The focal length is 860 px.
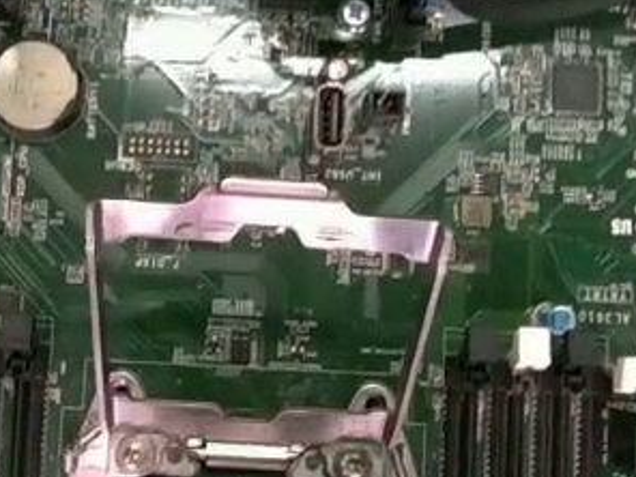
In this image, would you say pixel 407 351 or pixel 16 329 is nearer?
pixel 16 329

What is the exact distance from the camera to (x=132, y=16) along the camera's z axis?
0.632 ft

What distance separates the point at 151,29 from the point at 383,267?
0.075 metres

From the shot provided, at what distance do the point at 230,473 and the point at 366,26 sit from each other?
0.104 meters

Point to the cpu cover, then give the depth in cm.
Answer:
[269,222], 19.0 cm

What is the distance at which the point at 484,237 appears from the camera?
19.6cm

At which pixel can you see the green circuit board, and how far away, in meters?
(591, 230), 0.199 meters

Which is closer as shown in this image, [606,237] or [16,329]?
[16,329]

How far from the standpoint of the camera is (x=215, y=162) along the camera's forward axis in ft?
0.628

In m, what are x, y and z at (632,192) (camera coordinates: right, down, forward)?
(0.071, -0.010, 0.201)

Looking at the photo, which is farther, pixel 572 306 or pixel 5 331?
pixel 572 306

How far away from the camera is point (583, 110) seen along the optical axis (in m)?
0.202

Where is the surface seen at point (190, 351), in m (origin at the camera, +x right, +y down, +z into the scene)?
(-0.028, 0.025, 0.186)

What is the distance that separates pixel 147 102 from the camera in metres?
0.191

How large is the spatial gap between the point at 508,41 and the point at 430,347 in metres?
0.072

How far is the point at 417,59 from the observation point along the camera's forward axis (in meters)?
0.199

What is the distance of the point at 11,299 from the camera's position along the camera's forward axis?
0.183m

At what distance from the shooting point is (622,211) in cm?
20.1

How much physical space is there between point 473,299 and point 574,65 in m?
0.059
